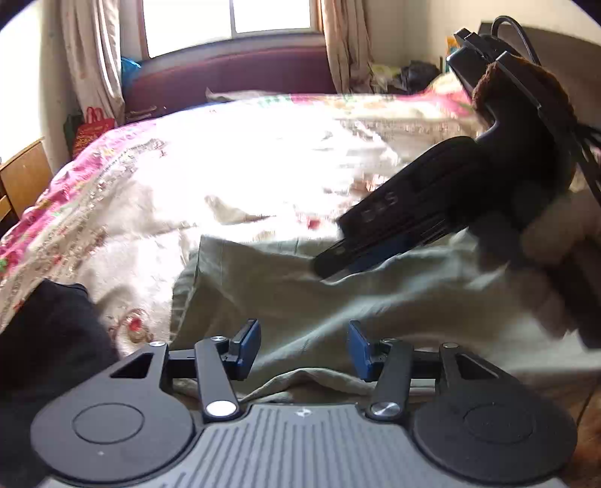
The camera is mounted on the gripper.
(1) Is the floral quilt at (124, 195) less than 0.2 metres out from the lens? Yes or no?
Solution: no
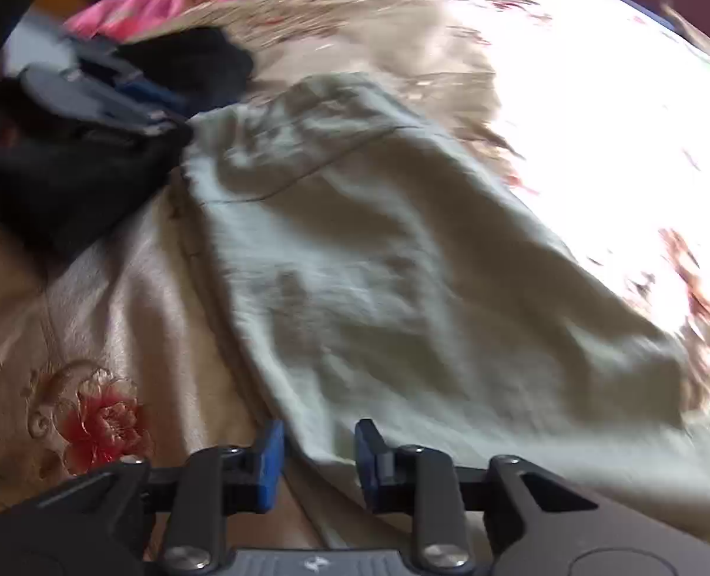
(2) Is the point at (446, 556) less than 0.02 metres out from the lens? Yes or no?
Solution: no
